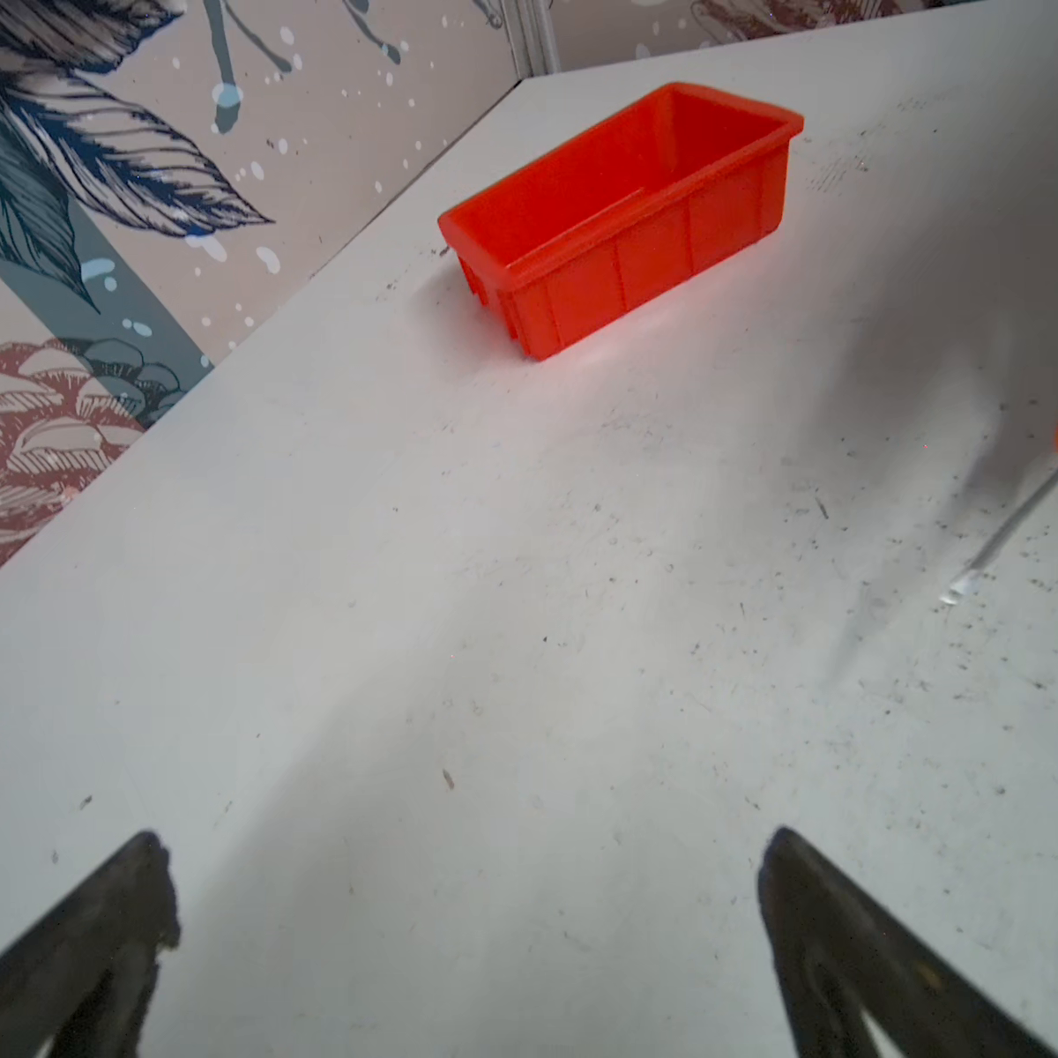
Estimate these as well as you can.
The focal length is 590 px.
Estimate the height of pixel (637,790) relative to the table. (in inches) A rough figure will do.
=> 0 in
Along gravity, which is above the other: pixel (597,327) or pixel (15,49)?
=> pixel (15,49)
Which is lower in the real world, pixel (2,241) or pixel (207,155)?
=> pixel (207,155)
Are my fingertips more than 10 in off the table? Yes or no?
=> no
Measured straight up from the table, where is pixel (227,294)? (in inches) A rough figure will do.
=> 1 in
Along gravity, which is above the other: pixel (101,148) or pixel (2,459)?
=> pixel (101,148)
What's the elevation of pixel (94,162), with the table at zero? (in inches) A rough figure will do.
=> 6 in
